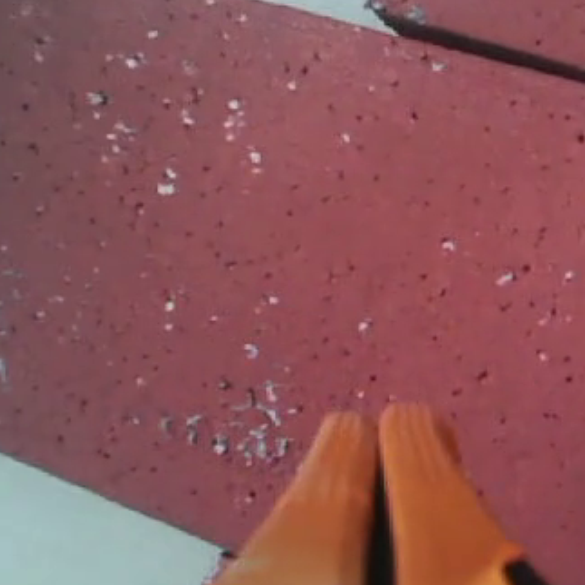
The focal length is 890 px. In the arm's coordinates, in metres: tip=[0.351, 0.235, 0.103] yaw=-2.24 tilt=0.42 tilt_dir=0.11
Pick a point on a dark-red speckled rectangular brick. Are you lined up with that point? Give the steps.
Dark-red speckled rectangular brick: at (185, 220)
Spot straight below the gripper: (475, 378)
Gap right in the picture ≈ -0.068 m
Gap up in the picture ≈ 0.031 m
Picture right, in the arm's axes = (cos(yaw), sin(yaw)) = (cos(-2.24), sin(-2.24)) = (-0.620, -0.784)
Picture up, in the arm's axes = (-sin(yaw), cos(yaw)) = (0.784, -0.620)
Move = gap right * picture right + gap up * picture up = -0.068 * (-0.620, -0.784) + 0.031 * (0.784, -0.620) = (0.066, 0.034) m
New position = tip + move = (0.351, 0.235) + (0.066, 0.034) = (0.417, 0.269) m
Distance to move = sqrt(0.066^2 + 0.034^2) = 0.074 m
Lined up (within 0.02 m)? 0.074 >= 0.02, so no
